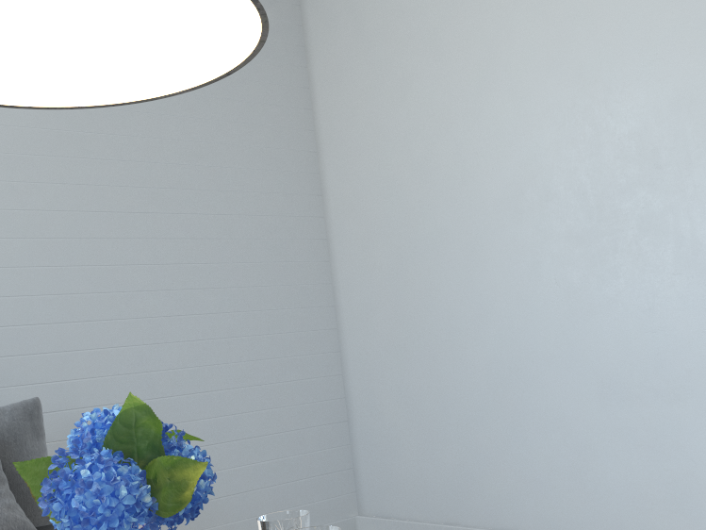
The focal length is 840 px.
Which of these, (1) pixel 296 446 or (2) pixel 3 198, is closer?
(2) pixel 3 198

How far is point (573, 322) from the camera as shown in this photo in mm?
4026

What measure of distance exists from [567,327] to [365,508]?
1963 mm

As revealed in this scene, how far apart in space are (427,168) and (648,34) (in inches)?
58.0

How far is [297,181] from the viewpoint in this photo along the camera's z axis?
17.8 feet

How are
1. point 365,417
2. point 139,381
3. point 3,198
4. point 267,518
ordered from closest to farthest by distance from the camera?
point 267,518, point 3,198, point 139,381, point 365,417

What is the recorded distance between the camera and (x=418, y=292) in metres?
4.85

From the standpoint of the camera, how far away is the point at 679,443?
362cm

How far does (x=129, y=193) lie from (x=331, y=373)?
170 centimetres

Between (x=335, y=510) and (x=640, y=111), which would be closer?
(x=640, y=111)

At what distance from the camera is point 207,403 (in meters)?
4.76

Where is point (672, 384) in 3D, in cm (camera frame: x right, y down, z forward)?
(138, 52, 364)

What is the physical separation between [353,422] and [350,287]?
0.86 metres

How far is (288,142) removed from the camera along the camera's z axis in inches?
214

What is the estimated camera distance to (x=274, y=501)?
4.94 m

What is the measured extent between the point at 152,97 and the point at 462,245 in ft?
10.7

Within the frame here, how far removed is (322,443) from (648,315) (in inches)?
90.4

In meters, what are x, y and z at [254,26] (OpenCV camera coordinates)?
(-0.15, -0.37, 1.28)

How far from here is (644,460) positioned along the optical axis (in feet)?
12.3

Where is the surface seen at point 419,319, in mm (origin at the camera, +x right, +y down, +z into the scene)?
(387, 313, 4842)

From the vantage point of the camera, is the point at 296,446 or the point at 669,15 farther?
the point at 296,446

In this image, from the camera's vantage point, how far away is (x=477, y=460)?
4.52m

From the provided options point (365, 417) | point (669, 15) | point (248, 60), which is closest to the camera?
point (248, 60)
